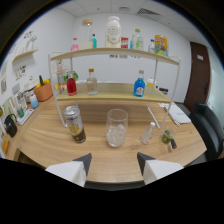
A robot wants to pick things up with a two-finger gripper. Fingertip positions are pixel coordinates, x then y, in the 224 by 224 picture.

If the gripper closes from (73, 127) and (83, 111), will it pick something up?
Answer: No

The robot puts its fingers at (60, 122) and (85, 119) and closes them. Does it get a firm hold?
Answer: Yes

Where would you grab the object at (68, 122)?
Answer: [[64, 118], [82, 116]]

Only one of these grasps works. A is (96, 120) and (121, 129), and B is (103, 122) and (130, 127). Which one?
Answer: B

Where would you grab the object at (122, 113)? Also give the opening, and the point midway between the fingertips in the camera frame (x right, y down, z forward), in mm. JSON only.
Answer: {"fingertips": [[103, 121], [130, 123]], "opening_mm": 84, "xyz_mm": [16, 32, 270]}

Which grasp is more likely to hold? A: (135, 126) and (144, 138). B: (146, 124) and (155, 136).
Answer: B

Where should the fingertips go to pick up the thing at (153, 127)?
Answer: [[144, 125], [154, 135]]

